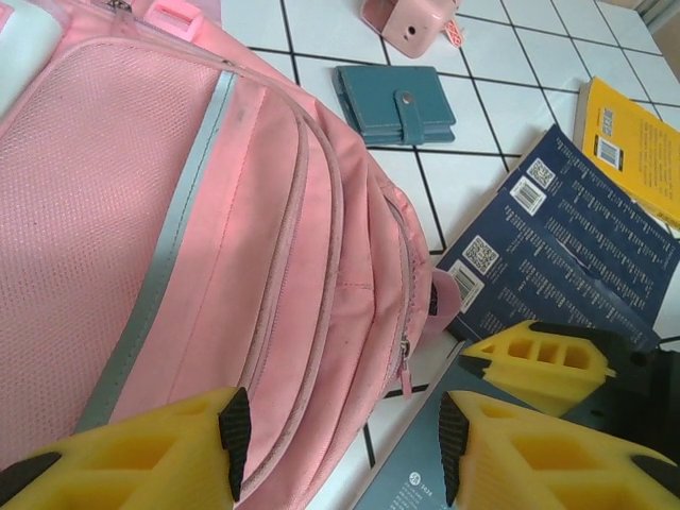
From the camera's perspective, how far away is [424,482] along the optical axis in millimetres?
257

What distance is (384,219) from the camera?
23.9 centimetres

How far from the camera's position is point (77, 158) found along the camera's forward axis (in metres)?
0.190

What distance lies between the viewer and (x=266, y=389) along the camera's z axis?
0.191m

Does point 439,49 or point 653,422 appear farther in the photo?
point 439,49

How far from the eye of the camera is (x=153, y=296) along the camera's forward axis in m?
0.180

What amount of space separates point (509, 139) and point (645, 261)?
0.176 meters

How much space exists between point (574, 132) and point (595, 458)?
498 mm

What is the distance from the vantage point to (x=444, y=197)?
0.367 m

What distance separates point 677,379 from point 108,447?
0.194 meters

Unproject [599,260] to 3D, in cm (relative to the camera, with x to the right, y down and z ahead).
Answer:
(24.0, 0.3, 38.3)

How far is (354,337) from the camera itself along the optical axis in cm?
21.8

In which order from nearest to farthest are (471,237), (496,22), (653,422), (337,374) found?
(653,422), (337,374), (471,237), (496,22)

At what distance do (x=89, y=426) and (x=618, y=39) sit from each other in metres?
0.772

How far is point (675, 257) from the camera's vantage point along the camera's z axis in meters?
0.414

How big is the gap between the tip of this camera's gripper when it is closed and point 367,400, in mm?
118

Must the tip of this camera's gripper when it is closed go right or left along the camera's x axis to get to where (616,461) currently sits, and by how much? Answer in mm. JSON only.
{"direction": "right", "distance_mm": 40}

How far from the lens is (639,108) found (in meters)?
0.507

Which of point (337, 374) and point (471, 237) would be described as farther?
point (471, 237)

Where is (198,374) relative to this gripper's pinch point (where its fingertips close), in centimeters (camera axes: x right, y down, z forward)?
(-6.0, 1.5, 8.1)

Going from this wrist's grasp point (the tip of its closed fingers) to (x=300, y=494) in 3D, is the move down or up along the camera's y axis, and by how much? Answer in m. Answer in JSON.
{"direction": "down", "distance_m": 0.073}

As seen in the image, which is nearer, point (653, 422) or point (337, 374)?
point (653, 422)

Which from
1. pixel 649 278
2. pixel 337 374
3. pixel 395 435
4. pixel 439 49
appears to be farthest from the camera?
pixel 439 49

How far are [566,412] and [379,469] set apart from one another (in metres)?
0.113

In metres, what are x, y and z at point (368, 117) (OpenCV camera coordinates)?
(0.025, -0.118, 0.355)

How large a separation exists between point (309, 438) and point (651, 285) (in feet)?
1.214

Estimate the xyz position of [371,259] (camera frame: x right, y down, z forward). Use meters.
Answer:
(0.019, 0.001, 0.235)
